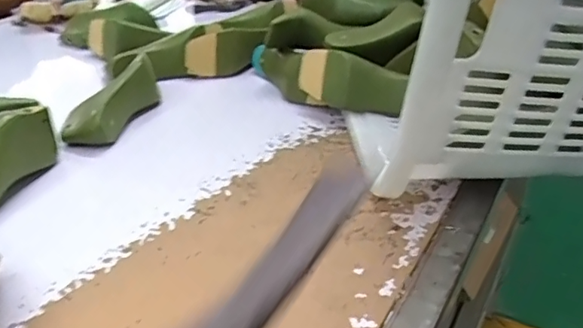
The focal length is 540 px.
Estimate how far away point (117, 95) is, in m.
0.804
